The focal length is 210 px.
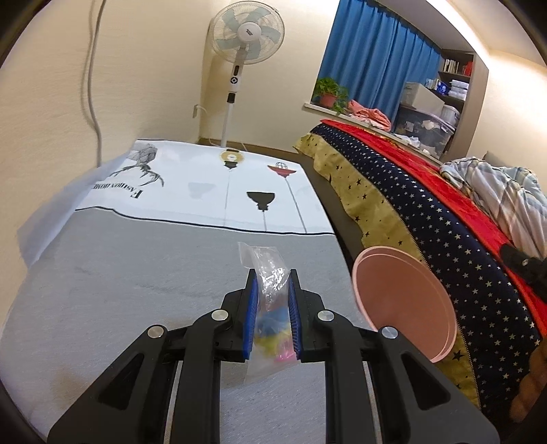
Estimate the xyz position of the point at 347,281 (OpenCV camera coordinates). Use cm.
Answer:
(10.3, 8.2, 27.2)

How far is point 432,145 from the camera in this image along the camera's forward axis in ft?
5.69

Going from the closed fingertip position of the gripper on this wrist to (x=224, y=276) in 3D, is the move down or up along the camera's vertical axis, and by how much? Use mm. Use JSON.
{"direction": "down", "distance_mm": 29}

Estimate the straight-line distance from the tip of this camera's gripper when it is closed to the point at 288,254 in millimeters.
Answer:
171

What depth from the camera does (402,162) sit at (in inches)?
21.46

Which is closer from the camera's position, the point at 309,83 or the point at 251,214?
the point at 251,214

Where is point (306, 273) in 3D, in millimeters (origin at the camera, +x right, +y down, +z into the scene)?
(45, 67, 275)

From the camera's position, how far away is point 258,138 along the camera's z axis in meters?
1.53

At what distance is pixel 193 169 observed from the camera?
44.3 cm

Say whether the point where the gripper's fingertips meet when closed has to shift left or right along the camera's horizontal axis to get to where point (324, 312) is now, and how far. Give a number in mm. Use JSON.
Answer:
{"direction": "right", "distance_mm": 21}

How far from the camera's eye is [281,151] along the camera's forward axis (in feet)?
5.34

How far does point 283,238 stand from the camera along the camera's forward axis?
32.4 centimetres

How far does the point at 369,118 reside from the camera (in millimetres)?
1561

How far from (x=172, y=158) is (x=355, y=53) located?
7.728ft

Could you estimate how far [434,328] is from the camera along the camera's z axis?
0.947ft

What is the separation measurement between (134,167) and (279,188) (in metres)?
0.34

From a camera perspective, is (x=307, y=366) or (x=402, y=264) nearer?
(x=307, y=366)

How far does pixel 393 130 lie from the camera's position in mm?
2151

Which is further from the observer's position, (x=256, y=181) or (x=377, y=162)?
(x=377, y=162)

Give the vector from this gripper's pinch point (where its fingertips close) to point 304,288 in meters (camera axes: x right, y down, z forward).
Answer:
(0.039, 0.047, 0.123)

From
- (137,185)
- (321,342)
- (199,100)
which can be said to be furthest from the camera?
(199,100)

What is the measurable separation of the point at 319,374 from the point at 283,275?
129 mm

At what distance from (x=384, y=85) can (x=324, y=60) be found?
777 mm

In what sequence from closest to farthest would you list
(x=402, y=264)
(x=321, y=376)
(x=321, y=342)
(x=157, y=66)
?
(x=321, y=342), (x=321, y=376), (x=402, y=264), (x=157, y=66)

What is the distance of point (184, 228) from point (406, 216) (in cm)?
48.0

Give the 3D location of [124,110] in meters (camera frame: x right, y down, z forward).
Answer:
(-0.358, -0.272, 0.360)

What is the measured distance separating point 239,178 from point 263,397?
0.41 m
